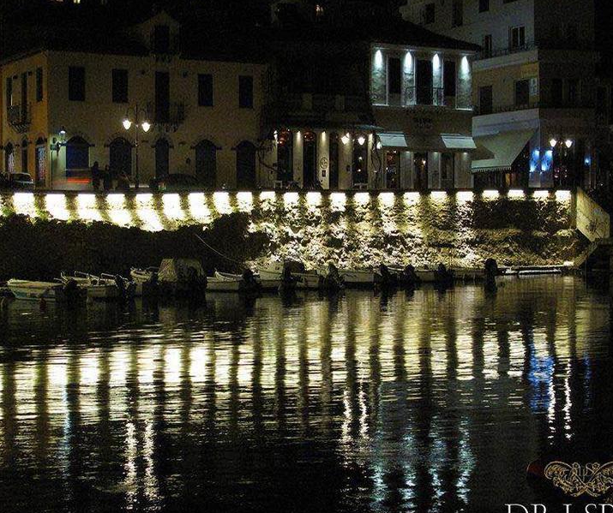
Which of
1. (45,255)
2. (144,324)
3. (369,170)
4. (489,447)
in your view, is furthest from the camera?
(369,170)

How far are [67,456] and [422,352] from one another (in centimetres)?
1726

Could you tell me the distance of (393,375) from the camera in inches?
1295

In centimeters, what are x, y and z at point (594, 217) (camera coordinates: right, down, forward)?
(1734, -238, 7325)

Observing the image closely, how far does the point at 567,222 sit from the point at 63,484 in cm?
5709

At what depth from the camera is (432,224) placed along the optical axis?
7086cm

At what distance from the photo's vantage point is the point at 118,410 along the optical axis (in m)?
27.4

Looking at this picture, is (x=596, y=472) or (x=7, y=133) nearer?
(x=596, y=472)

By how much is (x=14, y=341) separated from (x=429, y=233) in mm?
34879

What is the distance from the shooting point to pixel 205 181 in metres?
68.6

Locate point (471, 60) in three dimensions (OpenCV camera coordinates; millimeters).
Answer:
(10665, -12721, 78638)

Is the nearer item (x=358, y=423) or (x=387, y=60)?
(x=358, y=423)

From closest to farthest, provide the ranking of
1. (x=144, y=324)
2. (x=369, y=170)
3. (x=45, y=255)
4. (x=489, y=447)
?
(x=489, y=447) < (x=144, y=324) < (x=45, y=255) < (x=369, y=170)

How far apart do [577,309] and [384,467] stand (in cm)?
3145

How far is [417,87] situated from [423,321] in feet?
104

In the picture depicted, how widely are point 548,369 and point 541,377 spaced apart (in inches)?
62.2

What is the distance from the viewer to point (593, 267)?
7191 cm

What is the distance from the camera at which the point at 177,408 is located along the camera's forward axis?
27.7 m

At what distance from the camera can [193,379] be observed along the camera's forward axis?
32.0 metres

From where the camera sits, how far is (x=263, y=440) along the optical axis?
79.5ft

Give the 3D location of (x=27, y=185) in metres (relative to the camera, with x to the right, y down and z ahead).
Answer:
(-14.32, -3.66, 62.28)

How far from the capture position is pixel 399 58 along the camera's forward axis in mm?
75850

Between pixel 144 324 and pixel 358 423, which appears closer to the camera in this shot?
pixel 358 423
